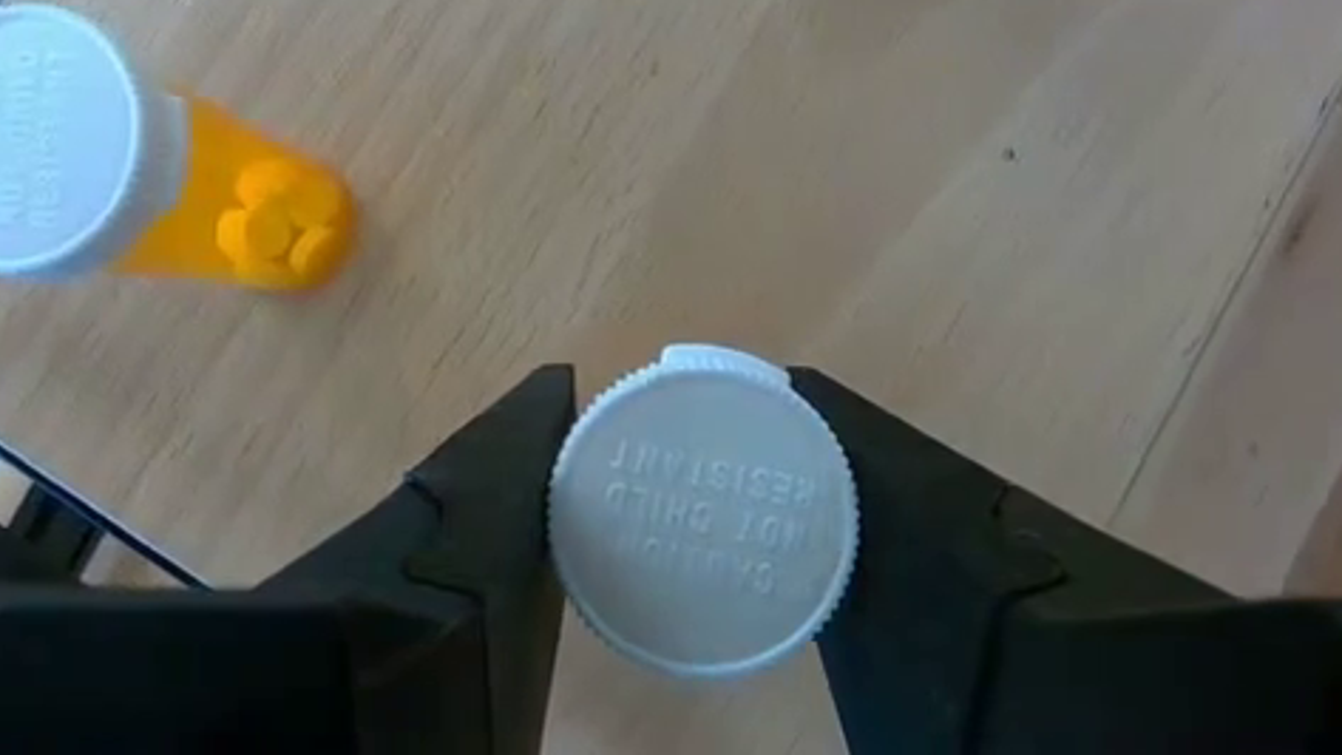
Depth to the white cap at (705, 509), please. The white cap at (705, 509) has a depth from the camera of 7.6 cm.
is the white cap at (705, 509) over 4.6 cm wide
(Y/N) N
